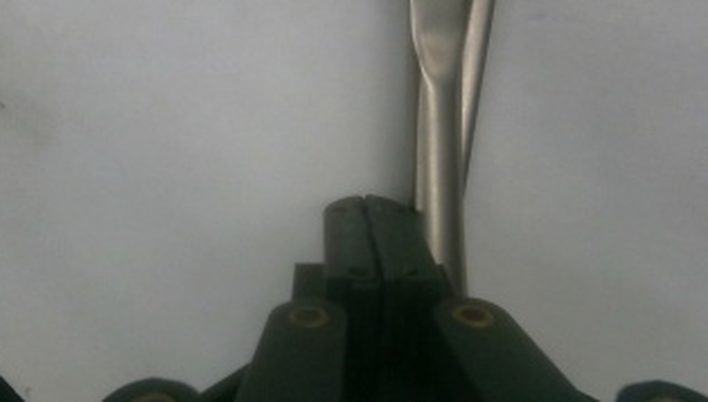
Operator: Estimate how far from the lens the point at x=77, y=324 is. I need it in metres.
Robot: Approximately 0.113 metres.
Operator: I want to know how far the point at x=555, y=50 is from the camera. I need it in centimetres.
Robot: About 11.4 centimetres.
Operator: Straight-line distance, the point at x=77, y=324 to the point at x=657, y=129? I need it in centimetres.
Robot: Close to 14.1 centimetres.
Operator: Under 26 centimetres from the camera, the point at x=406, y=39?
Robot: yes
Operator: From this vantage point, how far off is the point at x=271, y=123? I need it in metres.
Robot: The point at x=271, y=123 sits about 0.113 metres away.
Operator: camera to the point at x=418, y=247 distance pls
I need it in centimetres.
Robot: Depth: 8.1 centimetres.
